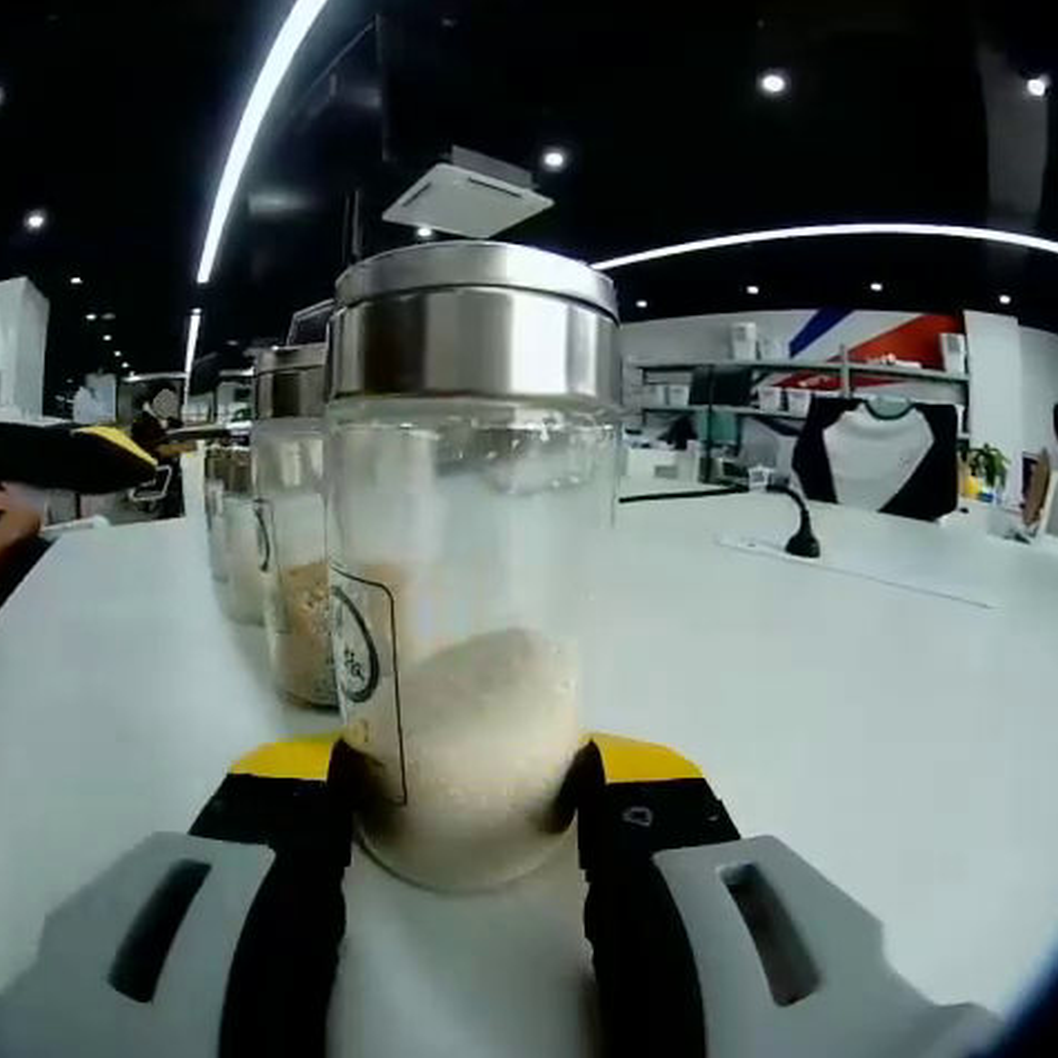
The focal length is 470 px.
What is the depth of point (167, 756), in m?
0.115
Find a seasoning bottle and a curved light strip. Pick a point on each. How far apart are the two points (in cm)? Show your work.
Seasoning bottle: at (474, 361), depth ≈ 6.3 cm
Curved light strip: at (705, 245), depth ≈ 293.9 cm
Difference across the image ≈ 299.2 cm
Depth difference = 293.9 - 6.3 = 287.6 cm
Distance = √(difference across the image² + depth difference²) = √(299.2² + 287.6²) = 415.0 cm
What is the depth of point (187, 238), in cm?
324.2
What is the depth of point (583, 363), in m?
0.068
